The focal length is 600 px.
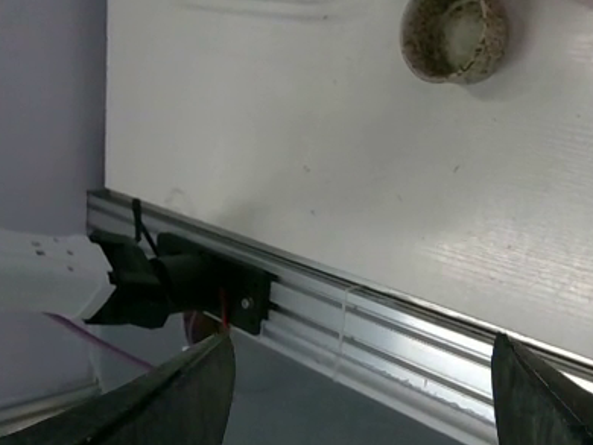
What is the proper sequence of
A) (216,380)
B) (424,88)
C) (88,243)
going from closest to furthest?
(216,380) → (424,88) → (88,243)

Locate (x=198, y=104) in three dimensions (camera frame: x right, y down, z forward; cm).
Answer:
(-10.5, -12.9, 69.2)

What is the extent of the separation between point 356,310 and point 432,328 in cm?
8.3

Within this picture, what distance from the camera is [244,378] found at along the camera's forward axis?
66.4 cm

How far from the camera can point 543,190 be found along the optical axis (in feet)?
1.311

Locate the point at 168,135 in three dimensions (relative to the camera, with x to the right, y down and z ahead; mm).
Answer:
(-148, -100, 741)

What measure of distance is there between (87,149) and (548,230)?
2.208 ft

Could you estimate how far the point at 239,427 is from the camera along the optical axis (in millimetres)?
675

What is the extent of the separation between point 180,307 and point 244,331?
0.238 feet

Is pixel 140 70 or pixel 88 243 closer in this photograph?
pixel 88 243

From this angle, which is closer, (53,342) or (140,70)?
(140,70)

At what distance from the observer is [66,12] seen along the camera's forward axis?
32.68 inches

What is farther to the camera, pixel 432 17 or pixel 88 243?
pixel 88 243

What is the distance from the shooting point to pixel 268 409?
2.084ft

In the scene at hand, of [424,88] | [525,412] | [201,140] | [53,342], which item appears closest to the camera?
[525,412]

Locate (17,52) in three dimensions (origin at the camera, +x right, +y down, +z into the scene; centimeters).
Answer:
(-33.7, -20.5, 80.1)

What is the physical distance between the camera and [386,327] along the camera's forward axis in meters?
0.507

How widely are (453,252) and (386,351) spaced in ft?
0.368

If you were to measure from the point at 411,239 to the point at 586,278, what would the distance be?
5.87 inches

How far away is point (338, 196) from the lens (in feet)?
1.787

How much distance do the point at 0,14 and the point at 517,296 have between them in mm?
692

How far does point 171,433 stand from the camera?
0.106m

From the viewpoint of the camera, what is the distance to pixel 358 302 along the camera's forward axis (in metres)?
0.530
